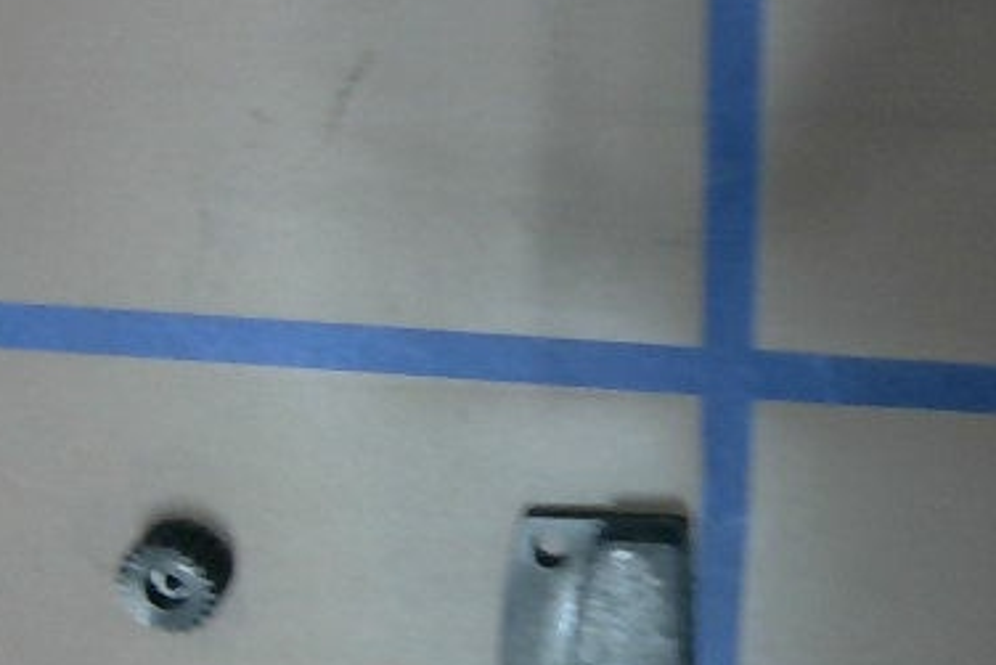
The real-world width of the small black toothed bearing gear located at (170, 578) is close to 0.021 m.
